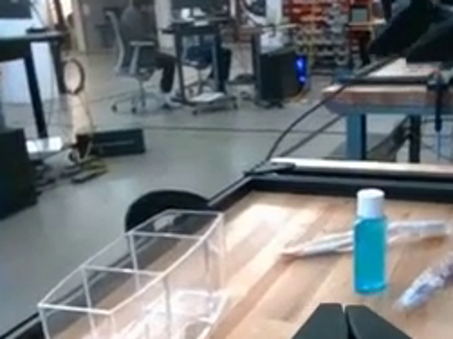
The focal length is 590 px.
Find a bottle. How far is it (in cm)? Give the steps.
Pixel: (369, 253)
Edge pixels: (369, 190), (369, 294)
Size in the image = 294 − 190 = 104 px
Actual size ≈ 9.5 cm
Depth = focal length × actual size / size in the image = 590 × 9.5 / 104 = 53.9 cm
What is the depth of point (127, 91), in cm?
496.5
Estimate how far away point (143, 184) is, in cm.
386.4
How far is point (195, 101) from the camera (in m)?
5.158
